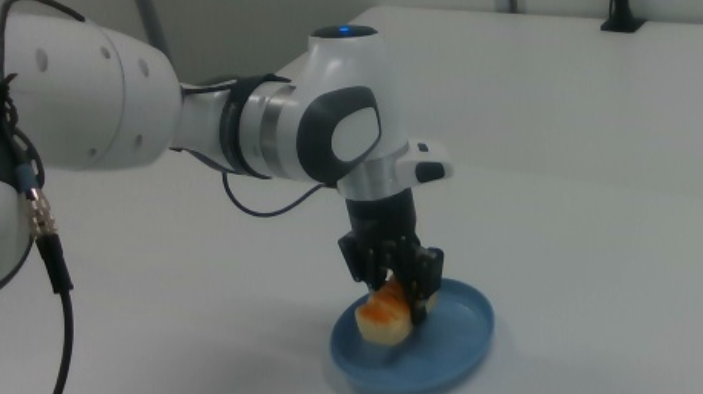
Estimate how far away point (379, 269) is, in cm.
108.6
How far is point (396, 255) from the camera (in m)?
1.053
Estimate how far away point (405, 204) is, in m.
1.027
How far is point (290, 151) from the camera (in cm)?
87.3
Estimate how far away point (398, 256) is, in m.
1.053
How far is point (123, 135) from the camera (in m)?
0.675
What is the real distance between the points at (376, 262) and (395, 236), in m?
0.067
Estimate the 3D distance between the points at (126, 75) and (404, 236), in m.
0.420
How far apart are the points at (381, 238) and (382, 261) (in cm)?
5.6
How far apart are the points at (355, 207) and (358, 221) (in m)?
0.017
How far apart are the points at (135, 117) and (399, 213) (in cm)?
38.5
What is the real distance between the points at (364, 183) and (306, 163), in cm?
11.5
